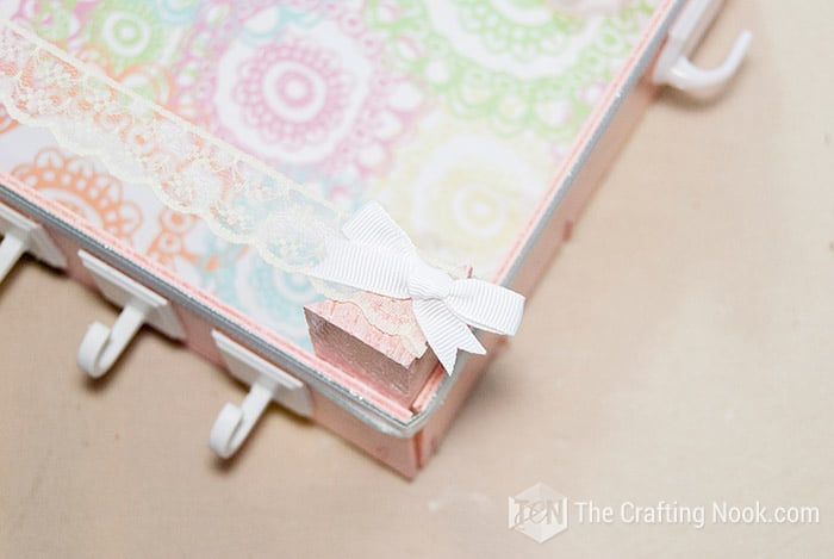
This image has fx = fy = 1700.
est. distance the surface at (151, 253) to the white grosgrain bow located at (418, 283) (cm):
6.7
the surface at (100, 405) to the surface at (38, 476) dist (cm):
2.0
sensor-to-white grosgrain bow distance (cm):
31.3
the surface at (38, 476) depth from viewpoint (cm):
37.3
viewer distance to the surface at (100, 405) (cm):
37.9
the surface at (770, 321) depth value (cm):
38.8
